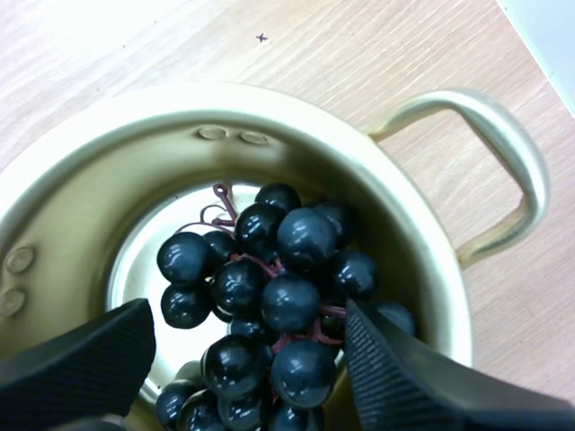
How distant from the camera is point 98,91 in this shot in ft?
0.587

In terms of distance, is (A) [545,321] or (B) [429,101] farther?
(A) [545,321]

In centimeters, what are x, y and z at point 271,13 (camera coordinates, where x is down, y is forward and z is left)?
(-10.9, 18.3, 1.0)

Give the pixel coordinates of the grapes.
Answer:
(269, 297)

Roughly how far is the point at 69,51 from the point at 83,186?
102 millimetres

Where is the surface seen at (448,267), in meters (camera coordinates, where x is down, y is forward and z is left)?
(0.014, 0.103, -0.047)

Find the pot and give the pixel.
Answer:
(81, 180)

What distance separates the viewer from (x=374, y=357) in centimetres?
8.6

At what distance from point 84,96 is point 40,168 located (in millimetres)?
92

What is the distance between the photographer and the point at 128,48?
0.591ft

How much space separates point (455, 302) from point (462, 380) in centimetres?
4.2

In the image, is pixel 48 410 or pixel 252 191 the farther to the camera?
pixel 252 191

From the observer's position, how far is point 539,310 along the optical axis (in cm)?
18.1

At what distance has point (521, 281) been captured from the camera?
18.1cm

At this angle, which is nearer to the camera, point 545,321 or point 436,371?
point 436,371

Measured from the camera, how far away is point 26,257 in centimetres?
12.3

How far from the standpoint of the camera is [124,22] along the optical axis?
18.1cm

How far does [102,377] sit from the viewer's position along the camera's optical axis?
8.7 centimetres

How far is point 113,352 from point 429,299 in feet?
0.299
